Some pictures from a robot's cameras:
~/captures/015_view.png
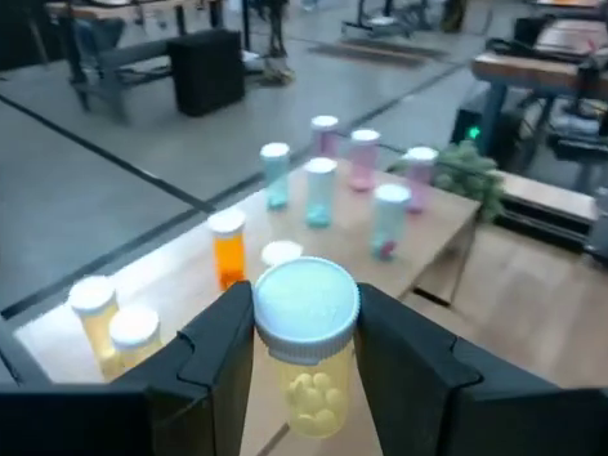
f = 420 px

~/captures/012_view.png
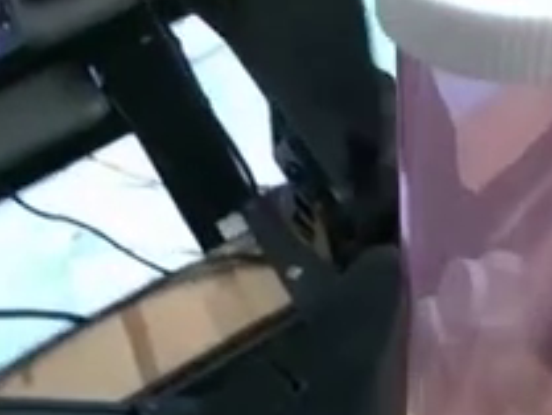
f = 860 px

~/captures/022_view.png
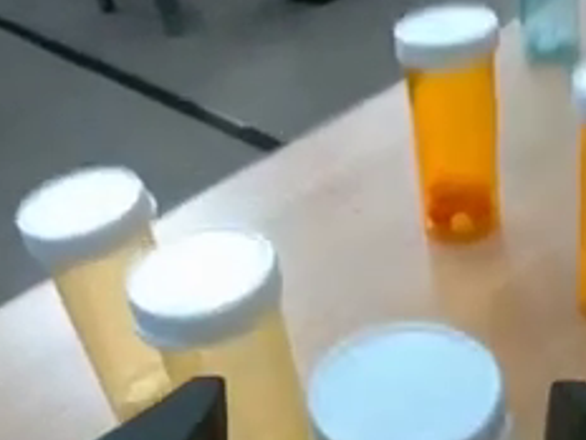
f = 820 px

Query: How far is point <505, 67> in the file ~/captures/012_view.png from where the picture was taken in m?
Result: Around 0.07 m.
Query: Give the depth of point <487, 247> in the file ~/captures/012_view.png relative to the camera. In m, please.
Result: Around 0.09 m.
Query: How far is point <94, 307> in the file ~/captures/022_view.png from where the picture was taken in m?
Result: Around 0.17 m.
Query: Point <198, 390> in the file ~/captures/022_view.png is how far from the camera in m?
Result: Around 0.10 m.
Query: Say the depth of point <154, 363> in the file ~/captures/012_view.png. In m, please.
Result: Around 0.60 m.
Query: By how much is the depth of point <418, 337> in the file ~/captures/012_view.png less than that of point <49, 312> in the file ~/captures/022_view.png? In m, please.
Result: 0.14 m.
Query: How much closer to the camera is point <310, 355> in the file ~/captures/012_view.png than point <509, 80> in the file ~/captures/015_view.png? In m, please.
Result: 1.45 m.
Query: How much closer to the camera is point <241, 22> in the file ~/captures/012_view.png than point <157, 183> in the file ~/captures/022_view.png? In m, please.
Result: 2.26 m.
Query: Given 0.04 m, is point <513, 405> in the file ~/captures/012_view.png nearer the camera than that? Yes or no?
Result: No.
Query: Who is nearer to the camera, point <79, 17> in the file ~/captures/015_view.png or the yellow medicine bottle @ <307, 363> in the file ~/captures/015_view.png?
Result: The yellow medicine bottle @ <307, 363> in the file ~/captures/015_view.png.
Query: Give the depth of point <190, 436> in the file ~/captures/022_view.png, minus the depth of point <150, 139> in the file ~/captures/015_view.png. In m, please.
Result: -2.87 m.
